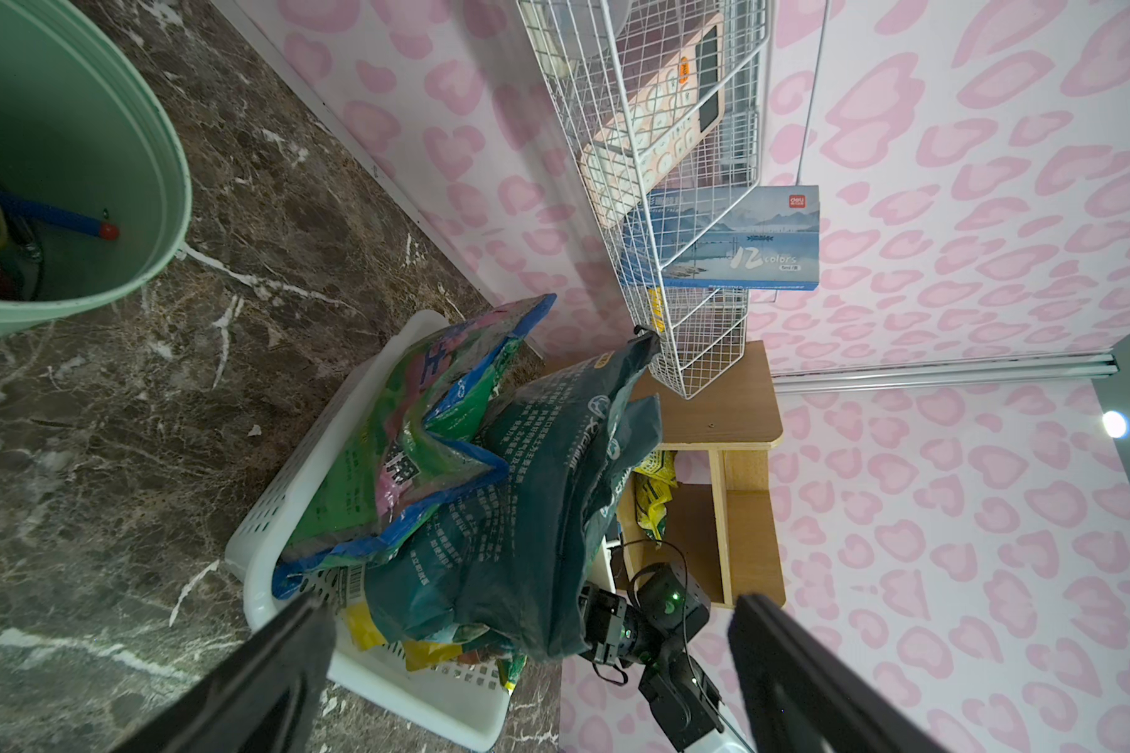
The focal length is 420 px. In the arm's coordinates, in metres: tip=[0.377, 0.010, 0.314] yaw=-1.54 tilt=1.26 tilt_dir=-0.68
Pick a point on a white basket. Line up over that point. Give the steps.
White basket: pixel (464, 694)
Spot straight below the gripper: (17, 570)
Gap right in the image ≈ 0.320 m
Gap up in the image ≈ -0.124 m
Image right, in the arm's axes = (cos(yaw), sin(yaw)) = (cos(-1.54), sin(-1.54)) = (0.031, -1.000)
Image up, in the arm's axes = (-sin(yaw), cos(yaw)) = (1.000, 0.031)
Move = gap right × image right + gap up × image up = 0.320 × (0.031, -1.000) + (-0.124) × (1.000, 0.031) = (-0.114, -0.324) m
New position = tip + move = (0.377, 0.010) + (-0.114, -0.324) = (0.263, -0.314) m
Distance to move = √((-0.114)² + (-0.324)²) = 0.343 m
Already lined up (within 0.02 m)? 0.343 ≥ 0.02, so no
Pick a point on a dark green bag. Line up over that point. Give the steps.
Dark green bag: pixel (493, 566)
Spot straight below the gripper: (17, 570)
Gap right in the image ≈ 0.142 m
Gap up in the image ≈ 0.000 m
Image right, in the arm's axes = (cos(yaw), sin(yaw)) = (cos(-1.54), sin(-1.54)) = (0.031, -1.000)
Image up, in the arm's axes = (-sin(yaw), cos(yaw)) = (1.000, 0.031)
Move = gap right × image right + gap up × image up = 0.142 × (0.031, -1.000) + 0.000 × (1.000, 0.031) = (0.004, -0.142) m
New position = tip + move = (0.377, 0.010) + (0.004, -0.142) = (0.381, -0.132) m
Distance to move = √(0.004² + (-0.142)²) = 0.142 m
Already lined up (within 0.02 m)? 0.142 ≥ 0.02, so no
